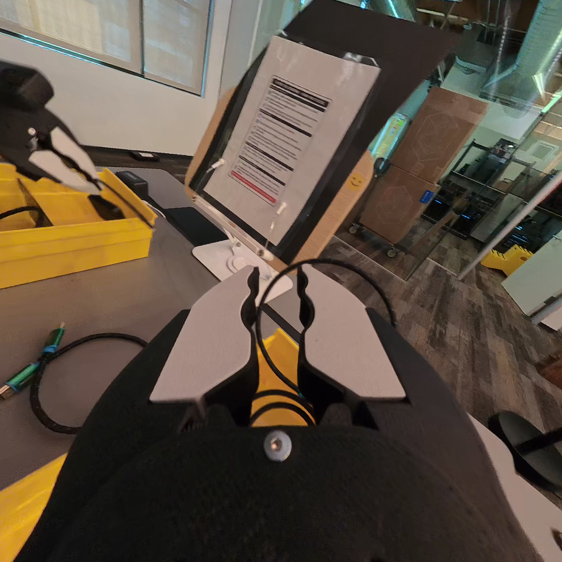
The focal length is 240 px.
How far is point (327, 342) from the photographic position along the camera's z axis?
80 mm

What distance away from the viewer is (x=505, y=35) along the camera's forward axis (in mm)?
3364

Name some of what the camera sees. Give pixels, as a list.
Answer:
- black cable (347, 264)

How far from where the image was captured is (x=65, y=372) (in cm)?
29.8

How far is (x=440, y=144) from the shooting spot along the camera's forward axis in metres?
2.331

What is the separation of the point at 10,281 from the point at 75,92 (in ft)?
9.318

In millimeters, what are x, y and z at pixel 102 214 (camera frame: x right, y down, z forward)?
(-333, -124, 438)

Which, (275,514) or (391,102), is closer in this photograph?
(275,514)

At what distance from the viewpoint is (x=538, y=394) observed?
73.04 inches

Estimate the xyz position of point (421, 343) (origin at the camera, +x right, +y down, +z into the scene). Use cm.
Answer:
(110.1, 48.8, 184.2)

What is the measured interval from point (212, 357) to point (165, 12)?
3.623 meters

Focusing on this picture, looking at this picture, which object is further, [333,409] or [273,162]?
[273,162]

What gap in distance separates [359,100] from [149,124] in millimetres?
3238

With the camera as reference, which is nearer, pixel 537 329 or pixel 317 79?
pixel 317 79

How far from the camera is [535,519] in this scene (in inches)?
15.33

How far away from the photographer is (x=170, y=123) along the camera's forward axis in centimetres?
284.1

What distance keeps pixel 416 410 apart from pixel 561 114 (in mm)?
6123

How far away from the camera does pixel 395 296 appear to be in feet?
7.521
